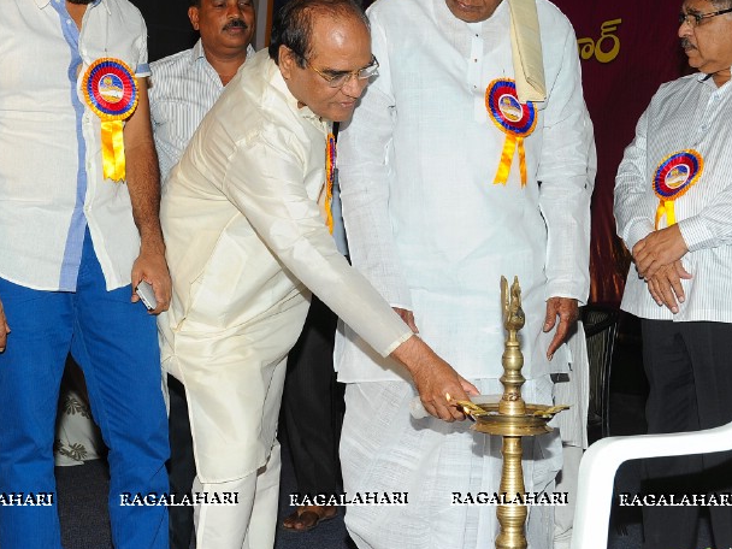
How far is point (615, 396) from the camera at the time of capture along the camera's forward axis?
11.9 feet

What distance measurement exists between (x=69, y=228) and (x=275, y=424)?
2.19ft

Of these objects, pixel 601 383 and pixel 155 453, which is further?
pixel 601 383

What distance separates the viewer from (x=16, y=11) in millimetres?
2268

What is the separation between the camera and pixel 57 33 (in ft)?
7.58

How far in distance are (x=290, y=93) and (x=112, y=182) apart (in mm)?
493

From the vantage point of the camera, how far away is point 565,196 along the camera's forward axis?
2571 millimetres

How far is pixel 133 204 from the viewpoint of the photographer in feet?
8.05

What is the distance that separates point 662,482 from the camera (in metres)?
2.82

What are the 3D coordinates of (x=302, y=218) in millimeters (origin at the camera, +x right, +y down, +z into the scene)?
(-131, -116, 2150)

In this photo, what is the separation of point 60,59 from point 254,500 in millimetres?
1115

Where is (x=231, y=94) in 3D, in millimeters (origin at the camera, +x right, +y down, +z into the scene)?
(-304, -408, 2336)

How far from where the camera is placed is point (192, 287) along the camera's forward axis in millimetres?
2315

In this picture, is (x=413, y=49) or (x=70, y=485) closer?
(x=413, y=49)

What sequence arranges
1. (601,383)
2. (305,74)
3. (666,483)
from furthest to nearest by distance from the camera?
(601,383) → (666,483) → (305,74)

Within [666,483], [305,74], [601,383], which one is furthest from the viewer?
[601,383]

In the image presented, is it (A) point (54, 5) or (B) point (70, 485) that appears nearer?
(A) point (54, 5)

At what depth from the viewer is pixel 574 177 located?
258 centimetres

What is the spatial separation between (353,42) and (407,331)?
0.60 meters

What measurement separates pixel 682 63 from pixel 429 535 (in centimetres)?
263

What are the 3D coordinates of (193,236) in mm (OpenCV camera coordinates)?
(-394, -87, 2364)

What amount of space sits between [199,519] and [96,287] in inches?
22.2

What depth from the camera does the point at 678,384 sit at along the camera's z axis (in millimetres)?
2688
